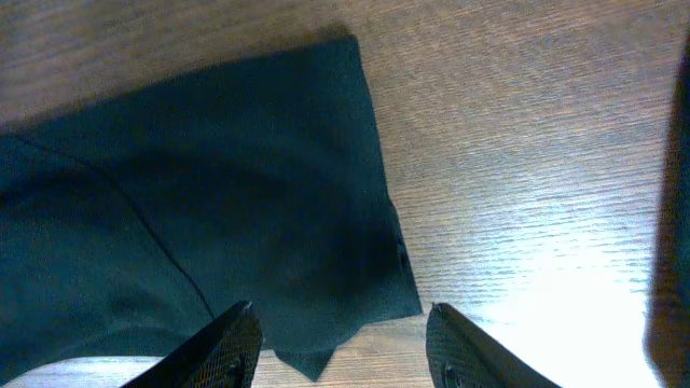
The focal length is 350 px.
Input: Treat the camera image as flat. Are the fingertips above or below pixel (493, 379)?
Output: above
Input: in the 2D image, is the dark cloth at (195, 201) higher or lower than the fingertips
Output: higher
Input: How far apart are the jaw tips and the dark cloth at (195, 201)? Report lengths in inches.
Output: 4.7
